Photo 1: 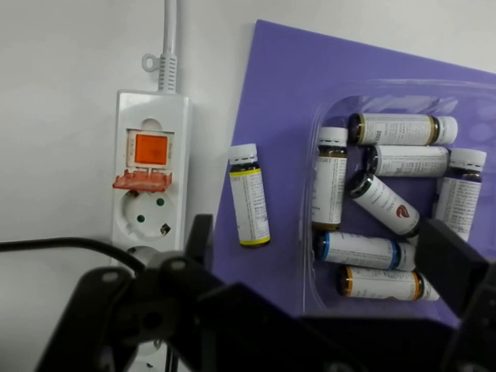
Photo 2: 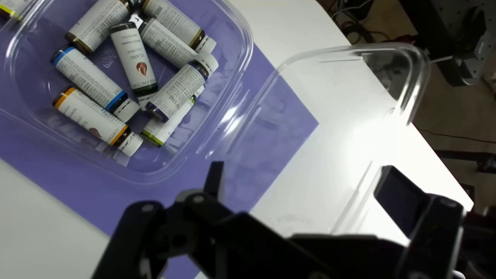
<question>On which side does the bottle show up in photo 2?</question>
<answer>left</answer>
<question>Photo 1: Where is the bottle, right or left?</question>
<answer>right</answer>
